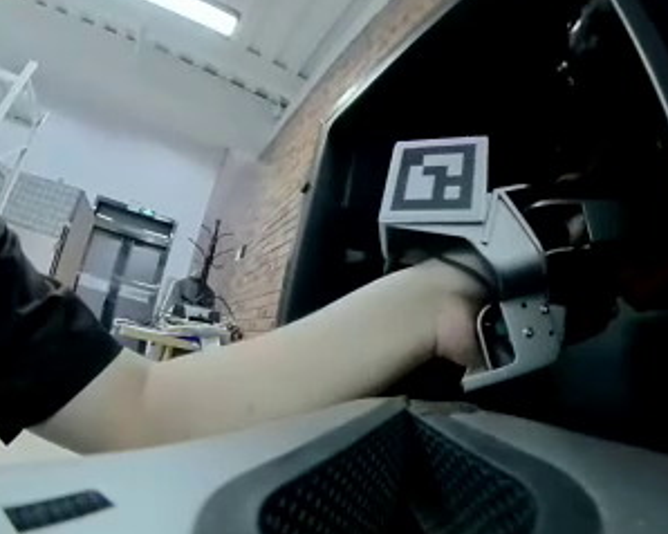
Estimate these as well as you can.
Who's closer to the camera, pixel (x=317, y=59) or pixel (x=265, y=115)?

pixel (x=317, y=59)

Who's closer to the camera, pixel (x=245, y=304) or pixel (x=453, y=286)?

pixel (x=453, y=286)

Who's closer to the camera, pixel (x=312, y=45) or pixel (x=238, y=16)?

pixel (x=238, y=16)

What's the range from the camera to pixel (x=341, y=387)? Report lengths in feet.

0.7

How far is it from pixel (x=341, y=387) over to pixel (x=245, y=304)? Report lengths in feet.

6.6

